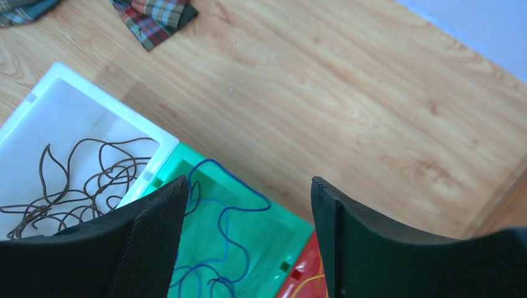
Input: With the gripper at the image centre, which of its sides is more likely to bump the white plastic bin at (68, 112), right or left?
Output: left
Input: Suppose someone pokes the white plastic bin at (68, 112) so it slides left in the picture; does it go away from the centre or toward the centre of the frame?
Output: away from the centre
